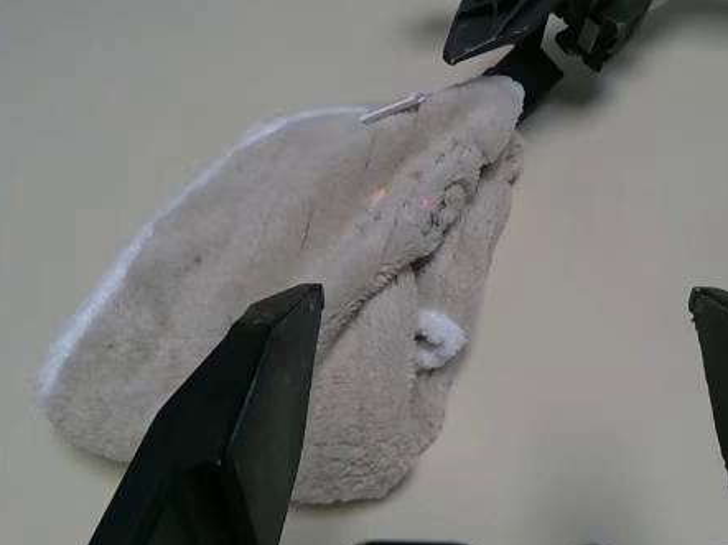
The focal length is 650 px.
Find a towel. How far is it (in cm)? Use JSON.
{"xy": [384, 211], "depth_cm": 23.9}
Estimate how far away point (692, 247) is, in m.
0.259
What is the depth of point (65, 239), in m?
0.303
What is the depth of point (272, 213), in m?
0.243
